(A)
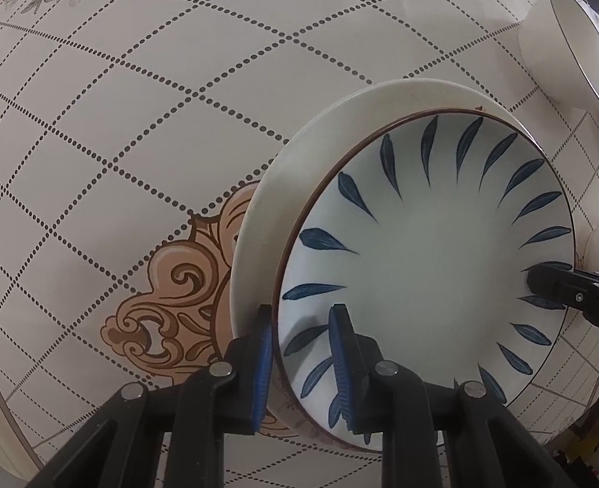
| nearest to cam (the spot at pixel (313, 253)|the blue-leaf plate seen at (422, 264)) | the spot at pixel (313, 253) |
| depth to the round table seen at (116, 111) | 13 cm |
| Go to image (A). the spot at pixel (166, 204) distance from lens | 15 cm |
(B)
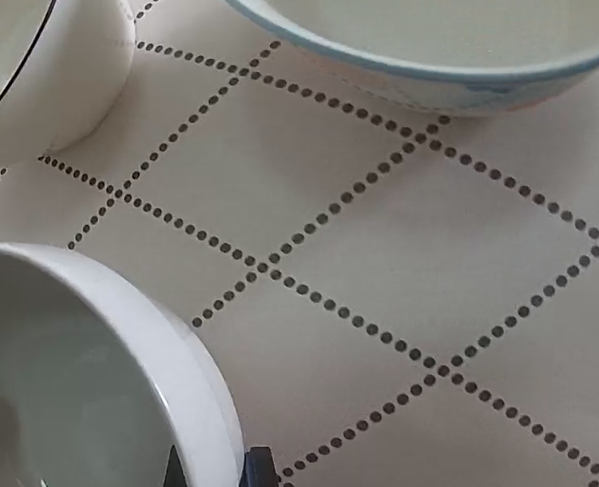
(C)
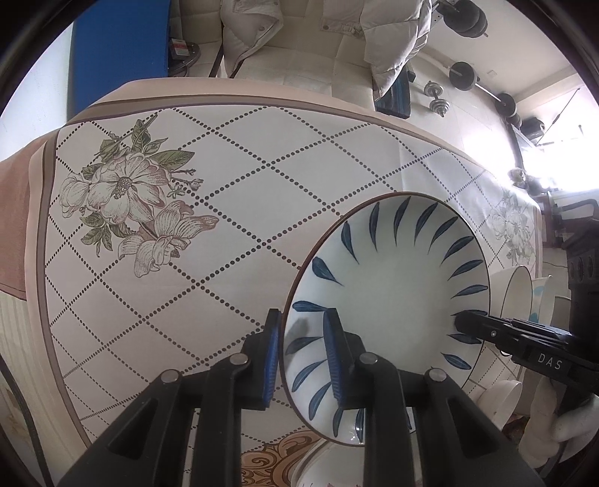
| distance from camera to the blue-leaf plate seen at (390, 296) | 15 cm |
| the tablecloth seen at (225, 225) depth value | 18 cm |
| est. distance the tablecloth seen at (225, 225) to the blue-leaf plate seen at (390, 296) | 14 cm |
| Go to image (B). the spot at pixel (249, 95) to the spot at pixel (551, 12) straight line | 11 cm |
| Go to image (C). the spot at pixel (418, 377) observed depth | 7 cm |
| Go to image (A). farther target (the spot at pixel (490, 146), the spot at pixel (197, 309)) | the spot at pixel (197, 309) |
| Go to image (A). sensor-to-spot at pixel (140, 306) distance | 15 cm |
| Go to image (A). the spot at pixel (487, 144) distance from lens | 12 cm |
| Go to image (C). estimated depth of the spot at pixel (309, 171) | 19 cm |
